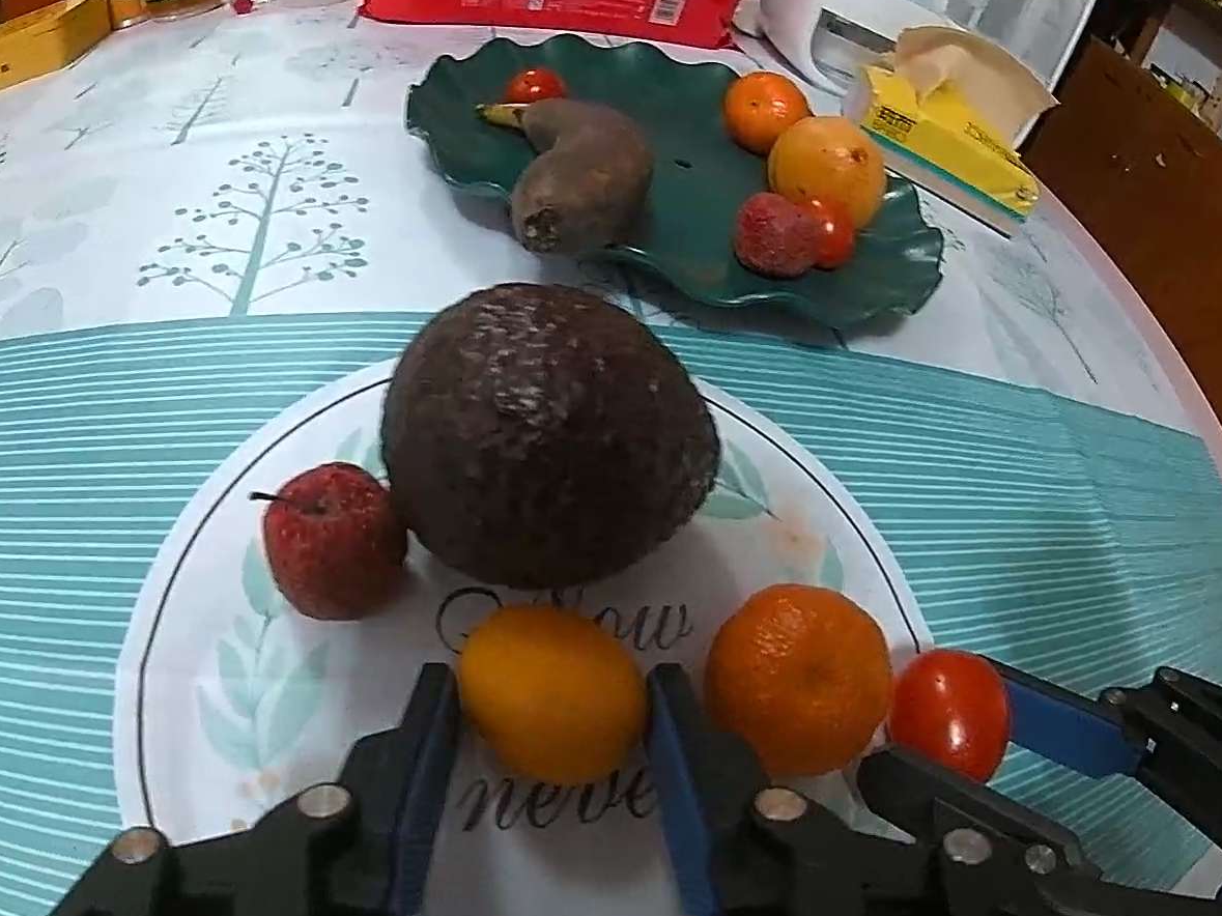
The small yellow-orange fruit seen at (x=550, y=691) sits 105 mm from the camera.
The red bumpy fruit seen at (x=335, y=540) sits 116 mm from the camera.
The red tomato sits 117 mm from the camera.
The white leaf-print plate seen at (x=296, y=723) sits 121 mm from the camera.
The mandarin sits 109 mm from the camera.
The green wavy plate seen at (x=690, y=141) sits 263 mm from the camera.
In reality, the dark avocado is 59 mm wide.
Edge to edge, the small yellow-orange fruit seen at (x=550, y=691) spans 30 mm.
